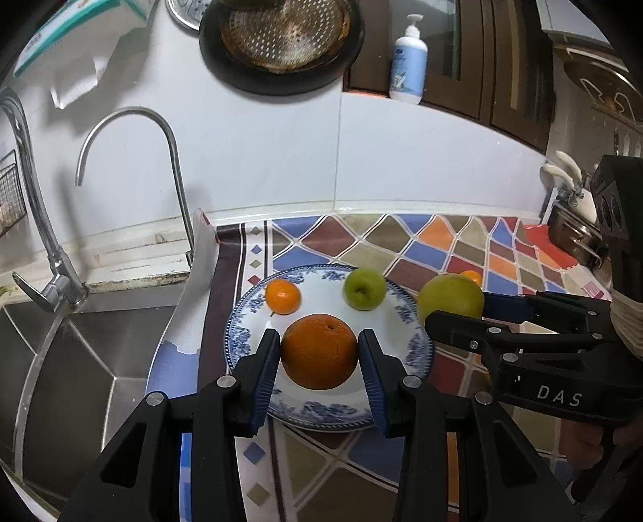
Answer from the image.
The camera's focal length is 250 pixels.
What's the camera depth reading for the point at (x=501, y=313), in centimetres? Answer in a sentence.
The distance between the lens and the point at (x=501, y=313) is 14.0 cm.
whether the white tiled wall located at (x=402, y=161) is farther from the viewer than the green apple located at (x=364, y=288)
Yes.
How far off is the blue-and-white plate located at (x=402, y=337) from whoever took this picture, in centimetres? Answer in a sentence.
Along the camera's viewing axis, the blue-and-white plate located at (x=402, y=337) is 24.8 cm out.
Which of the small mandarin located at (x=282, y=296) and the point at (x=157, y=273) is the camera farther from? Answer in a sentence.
Of the small mandarin located at (x=282, y=296) and the point at (x=157, y=273), the camera is farther from the point at (x=157, y=273).
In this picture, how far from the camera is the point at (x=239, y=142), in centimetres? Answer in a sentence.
Measured from the camera, the point at (x=239, y=142) is 31.3 cm away.
